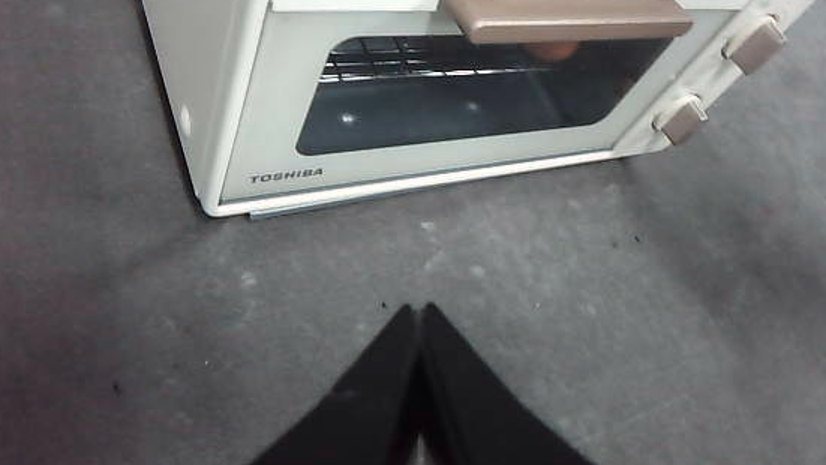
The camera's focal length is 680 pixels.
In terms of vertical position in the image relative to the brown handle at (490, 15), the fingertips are further down.
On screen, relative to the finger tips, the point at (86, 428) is lower.
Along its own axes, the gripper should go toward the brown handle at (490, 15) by 0.028 m to the right and 0.027 m up.
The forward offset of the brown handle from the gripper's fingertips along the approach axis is 0.182 m.
